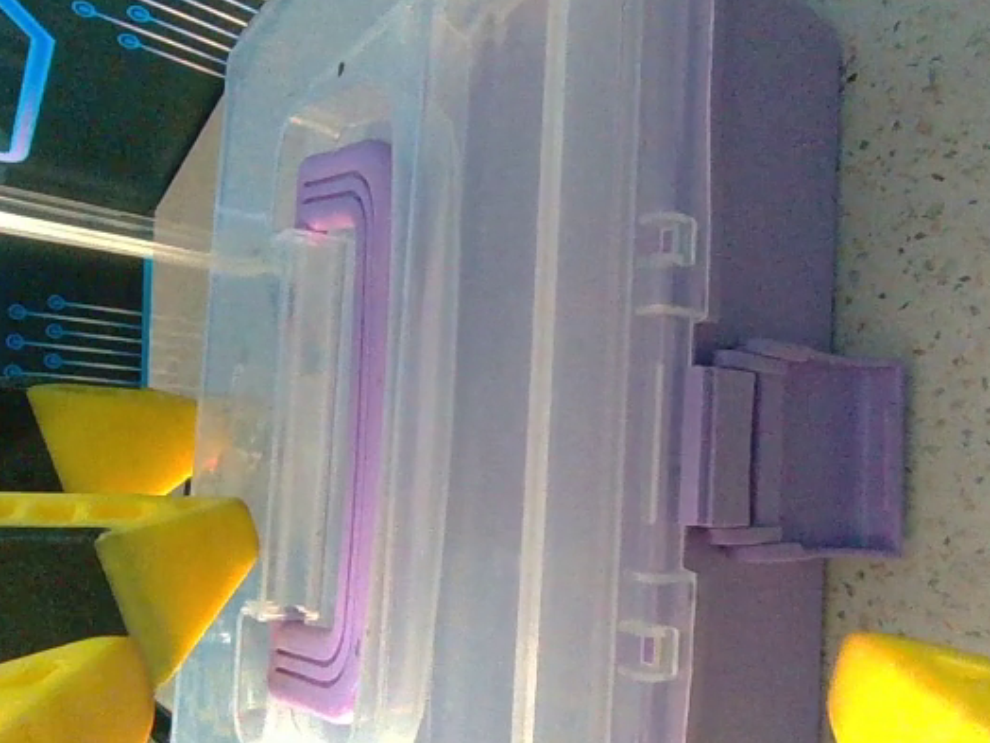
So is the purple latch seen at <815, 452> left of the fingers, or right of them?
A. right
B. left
A
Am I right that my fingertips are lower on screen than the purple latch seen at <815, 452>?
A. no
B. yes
B
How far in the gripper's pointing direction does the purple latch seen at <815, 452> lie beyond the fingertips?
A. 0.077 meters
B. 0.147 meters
A
